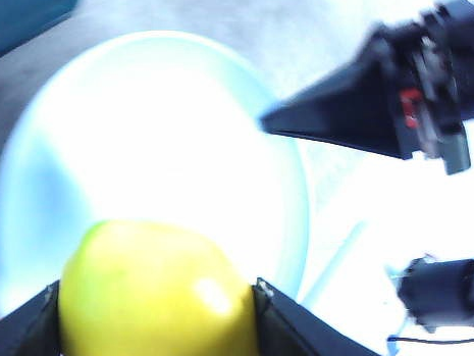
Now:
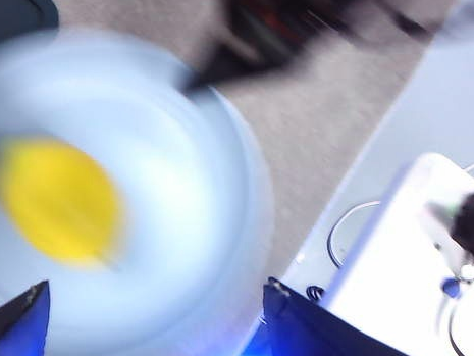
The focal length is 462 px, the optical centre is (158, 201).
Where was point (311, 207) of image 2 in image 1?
hidden
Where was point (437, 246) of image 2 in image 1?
[384, 302]
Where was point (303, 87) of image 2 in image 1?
hidden
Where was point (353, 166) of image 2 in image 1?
[325, 213]
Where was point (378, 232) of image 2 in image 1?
[338, 279]
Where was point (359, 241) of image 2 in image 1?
[320, 285]
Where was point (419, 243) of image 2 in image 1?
[370, 296]
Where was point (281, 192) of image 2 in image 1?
hidden
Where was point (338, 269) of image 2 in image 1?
hidden
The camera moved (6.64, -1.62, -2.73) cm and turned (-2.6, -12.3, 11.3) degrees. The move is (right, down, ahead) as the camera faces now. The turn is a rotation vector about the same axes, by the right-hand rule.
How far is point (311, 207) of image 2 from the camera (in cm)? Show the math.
Same point in image 1: hidden, so can't triangulate
Depth by eye: about 40.0 cm
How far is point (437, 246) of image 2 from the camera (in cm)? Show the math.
Same point in image 1: (384, 302)
Lens distortion: small
Corrected for the turn = (384, 302) rotated by (2.6, 12.3, -11.3) degrees = (537, 230)
Shift in x = 537 - 437 = 100 px
Pixels from centre = 537 - 158 = 379 px
Depth = (focal length * move right - pixels from centre * move ahead) / shift = (462 * 6.64 - 379 * (-2.73)) / 100 = (3067.68 - (-1034.67)) / 100 = 4102.35 / 100 = 41.0 cm
